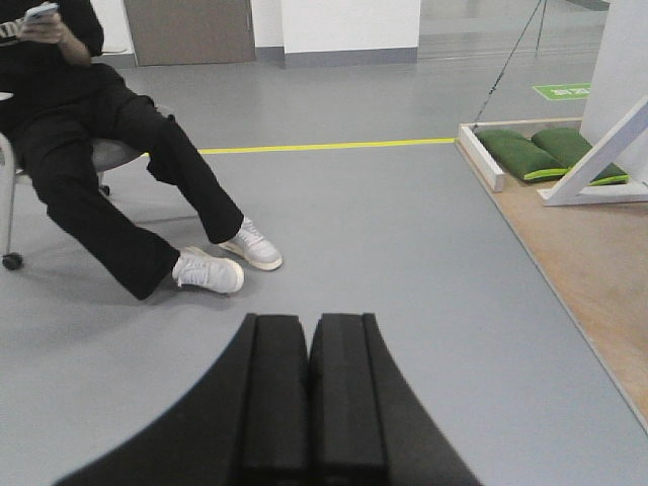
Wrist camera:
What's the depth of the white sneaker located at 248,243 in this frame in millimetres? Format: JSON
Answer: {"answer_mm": 1620}
